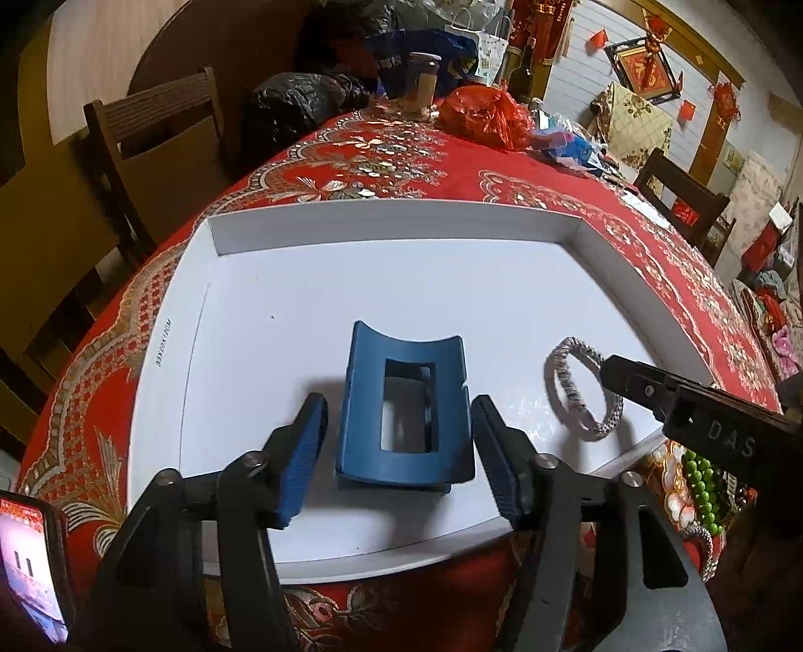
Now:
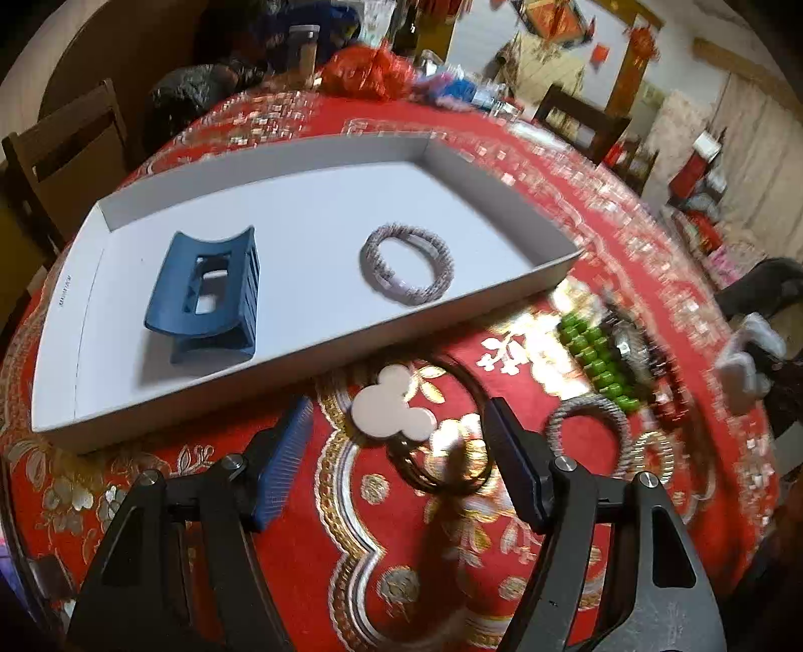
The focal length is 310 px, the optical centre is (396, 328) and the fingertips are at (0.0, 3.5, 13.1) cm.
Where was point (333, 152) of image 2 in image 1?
[487, 219]
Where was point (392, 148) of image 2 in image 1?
[544, 225]
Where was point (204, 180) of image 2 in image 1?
[344, 223]
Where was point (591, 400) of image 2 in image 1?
[696, 530]
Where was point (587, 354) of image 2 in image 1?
[699, 486]
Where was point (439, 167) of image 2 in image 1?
[589, 254]
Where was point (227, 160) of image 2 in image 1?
[371, 205]
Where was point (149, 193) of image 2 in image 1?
[277, 221]
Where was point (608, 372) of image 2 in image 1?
[709, 502]
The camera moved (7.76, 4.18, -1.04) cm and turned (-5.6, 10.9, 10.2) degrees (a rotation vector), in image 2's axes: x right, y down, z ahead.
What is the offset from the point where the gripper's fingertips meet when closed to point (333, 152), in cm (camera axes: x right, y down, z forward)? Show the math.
In image 1: (487, 219)
Lens distortion: too large to triangulate
Estimated depth ≈ 25.7 cm
Right of the camera ≈ -6.0 cm
Down from the camera ≈ -16.8 cm
Offset = (right, down, depth) - fingertips = (-6.0, -16.8, 25.7) - (0.0, 3.5, 13.1) = (-6.0, -20.3, 12.6) cm
Would the fingertips close on that exact spot? no
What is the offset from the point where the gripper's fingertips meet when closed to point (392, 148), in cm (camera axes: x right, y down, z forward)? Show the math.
In image 1: (544, 225)
Lens distortion: too large to triangulate
Estimated depth ≈ 28.2 cm
Right of the camera ≈ -0.5 cm
Down from the camera ≈ -18.7 cm
Offset = (right, down, depth) - fingertips = (-0.5, -18.7, 28.2) - (0.0, 3.5, 13.1) = (-0.5, -22.2, 15.1) cm
Would the fingertips close on that exact spot? no
